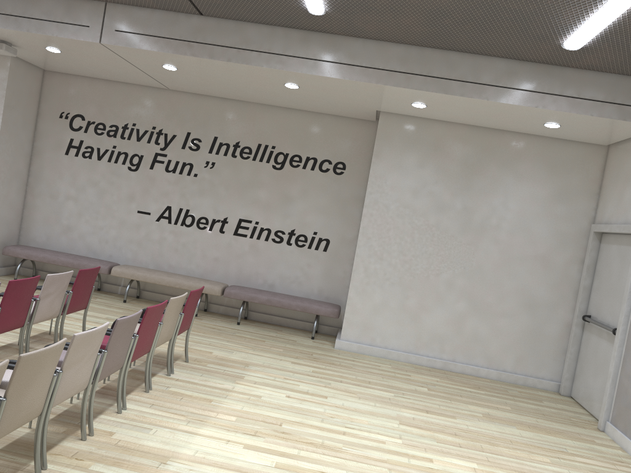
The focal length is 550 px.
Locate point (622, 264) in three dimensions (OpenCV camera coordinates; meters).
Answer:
(3.76, 0.34, 6.69)

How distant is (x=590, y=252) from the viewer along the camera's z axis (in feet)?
24.4

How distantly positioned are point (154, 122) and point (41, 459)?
6598 mm

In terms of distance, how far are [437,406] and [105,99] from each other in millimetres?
7146

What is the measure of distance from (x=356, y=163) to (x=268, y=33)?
2.88 meters

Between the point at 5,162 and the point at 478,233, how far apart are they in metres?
7.41

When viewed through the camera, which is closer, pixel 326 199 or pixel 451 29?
pixel 451 29

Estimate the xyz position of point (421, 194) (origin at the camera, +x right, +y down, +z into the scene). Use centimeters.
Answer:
(153, -61, 785)

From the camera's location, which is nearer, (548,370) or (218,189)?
(548,370)

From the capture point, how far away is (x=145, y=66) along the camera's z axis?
759 centimetres

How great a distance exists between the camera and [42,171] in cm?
931

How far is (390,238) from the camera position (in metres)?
7.91

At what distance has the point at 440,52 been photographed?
627cm

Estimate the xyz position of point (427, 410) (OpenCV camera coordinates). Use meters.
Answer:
(1.22, 1.88, 5.93)

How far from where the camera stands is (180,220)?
9.10m

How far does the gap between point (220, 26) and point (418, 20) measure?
7.90ft

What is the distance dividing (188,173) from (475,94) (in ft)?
16.0

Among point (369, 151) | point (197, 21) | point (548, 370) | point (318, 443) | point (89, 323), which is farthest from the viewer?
point (369, 151)

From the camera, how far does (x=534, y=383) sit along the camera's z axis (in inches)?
303

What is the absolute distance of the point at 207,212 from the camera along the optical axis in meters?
9.04

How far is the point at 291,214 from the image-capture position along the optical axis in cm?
891

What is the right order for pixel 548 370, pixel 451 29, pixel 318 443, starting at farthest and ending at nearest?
1. pixel 548 370
2. pixel 451 29
3. pixel 318 443

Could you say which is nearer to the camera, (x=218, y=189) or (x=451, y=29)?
(x=451, y=29)
